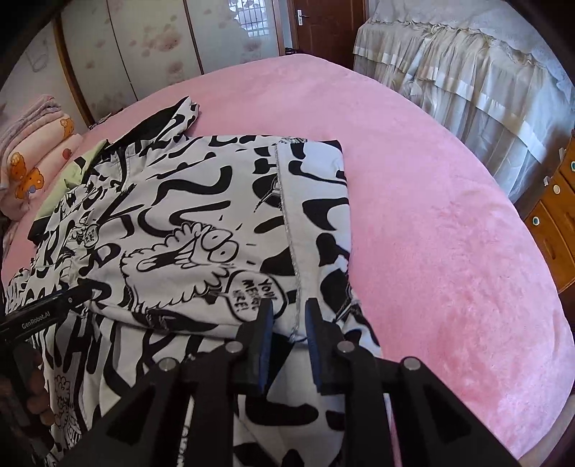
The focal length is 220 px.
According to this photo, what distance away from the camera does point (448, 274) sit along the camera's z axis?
0.498ft

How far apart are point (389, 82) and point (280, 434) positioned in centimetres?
141.4

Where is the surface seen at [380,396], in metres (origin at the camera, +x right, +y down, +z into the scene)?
(0.028, 0.046, 0.051)

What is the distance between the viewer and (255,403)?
11.6 cm

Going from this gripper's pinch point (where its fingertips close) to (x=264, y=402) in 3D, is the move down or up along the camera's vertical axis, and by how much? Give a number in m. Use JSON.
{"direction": "down", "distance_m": 0.063}

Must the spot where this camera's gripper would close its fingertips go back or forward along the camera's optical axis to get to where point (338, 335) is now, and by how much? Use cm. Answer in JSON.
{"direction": "back", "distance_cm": 4.0}

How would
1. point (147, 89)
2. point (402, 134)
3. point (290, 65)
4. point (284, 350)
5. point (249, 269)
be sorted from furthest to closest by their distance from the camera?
point (147, 89), point (290, 65), point (402, 134), point (249, 269), point (284, 350)

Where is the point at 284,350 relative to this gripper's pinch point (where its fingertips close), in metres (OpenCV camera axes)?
(-0.004, 0.031, 0.003)

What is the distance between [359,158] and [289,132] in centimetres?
12.0

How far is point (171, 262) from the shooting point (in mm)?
176

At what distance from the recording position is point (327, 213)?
181 mm

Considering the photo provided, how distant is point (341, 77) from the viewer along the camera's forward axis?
473mm

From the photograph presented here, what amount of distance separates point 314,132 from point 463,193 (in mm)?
227

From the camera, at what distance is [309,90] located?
42.0 centimetres

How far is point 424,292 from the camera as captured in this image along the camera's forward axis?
5.83 inches

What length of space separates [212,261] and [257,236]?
0.143 feet

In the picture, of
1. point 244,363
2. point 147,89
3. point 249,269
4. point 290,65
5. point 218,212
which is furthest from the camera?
point 147,89

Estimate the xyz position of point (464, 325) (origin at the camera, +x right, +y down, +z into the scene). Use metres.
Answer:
(0.143, 0.063, 0.126)

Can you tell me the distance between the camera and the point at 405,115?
0.315 m

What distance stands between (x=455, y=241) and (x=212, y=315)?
22.3 centimetres

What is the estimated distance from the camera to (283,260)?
16.1cm

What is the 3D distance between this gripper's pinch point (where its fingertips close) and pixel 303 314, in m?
0.011

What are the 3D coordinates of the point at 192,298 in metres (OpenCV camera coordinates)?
(-0.072, 0.038, 0.150)

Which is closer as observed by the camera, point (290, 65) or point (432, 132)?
point (432, 132)

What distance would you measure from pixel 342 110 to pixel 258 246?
318 mm

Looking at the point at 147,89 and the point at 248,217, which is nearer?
the point at 248,217

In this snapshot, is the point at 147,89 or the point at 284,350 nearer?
the point at 284,350
